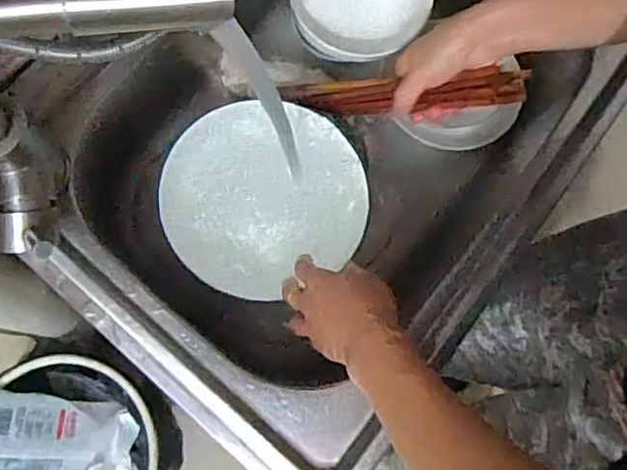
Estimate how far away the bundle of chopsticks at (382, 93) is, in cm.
55.1
